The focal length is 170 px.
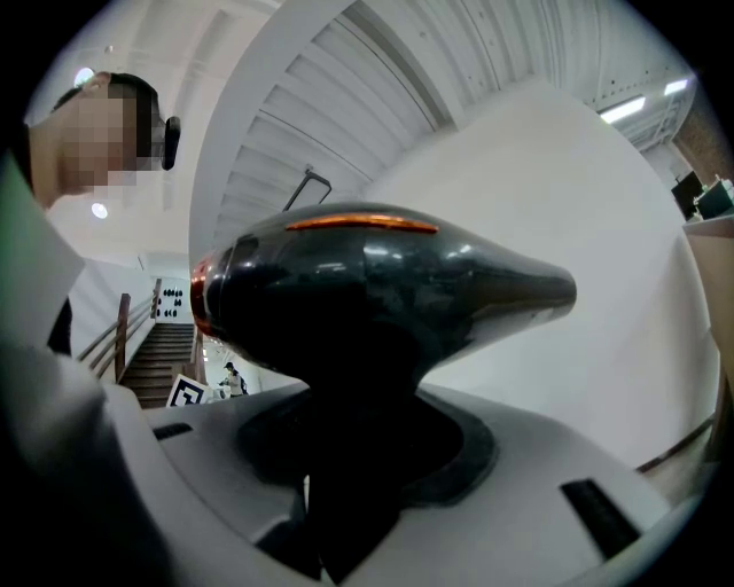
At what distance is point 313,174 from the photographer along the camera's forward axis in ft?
3.21

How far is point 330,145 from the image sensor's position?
108.7 cm

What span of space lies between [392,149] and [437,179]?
0.54 meters

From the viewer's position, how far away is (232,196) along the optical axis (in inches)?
45.05

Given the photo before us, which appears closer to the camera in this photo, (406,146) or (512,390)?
(512,390)

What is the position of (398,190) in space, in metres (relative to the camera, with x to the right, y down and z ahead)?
(0.254, -0.841, 1.302)

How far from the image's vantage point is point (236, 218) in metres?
1.35

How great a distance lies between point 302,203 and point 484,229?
121.1cm

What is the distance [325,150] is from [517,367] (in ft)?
6.34

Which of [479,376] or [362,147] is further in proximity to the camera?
[362,147]

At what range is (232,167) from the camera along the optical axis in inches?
36.71

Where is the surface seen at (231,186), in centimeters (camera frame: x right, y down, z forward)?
(-111.6, -86.8, 106.3)

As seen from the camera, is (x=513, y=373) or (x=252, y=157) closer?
(x=513, y=373)

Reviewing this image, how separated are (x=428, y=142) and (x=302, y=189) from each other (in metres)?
1.10

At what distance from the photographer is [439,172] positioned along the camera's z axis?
107.0 cm

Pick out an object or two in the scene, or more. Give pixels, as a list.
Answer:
- hair dryer (377, 287)

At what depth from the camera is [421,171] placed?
1172 millimetres

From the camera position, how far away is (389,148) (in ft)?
4.05
